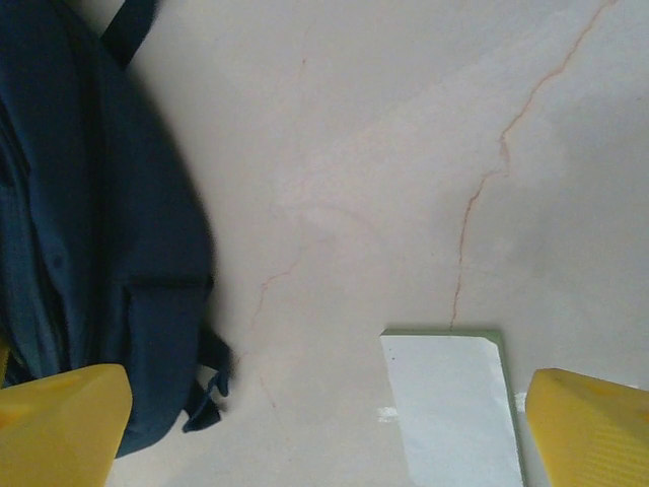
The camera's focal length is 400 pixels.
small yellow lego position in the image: Not in this picture.
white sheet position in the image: column 451, row 407
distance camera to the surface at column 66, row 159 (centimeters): 17.8
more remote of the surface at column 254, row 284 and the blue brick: Not visible.
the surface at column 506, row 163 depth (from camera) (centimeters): 14.1
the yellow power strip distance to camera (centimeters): Not in view.
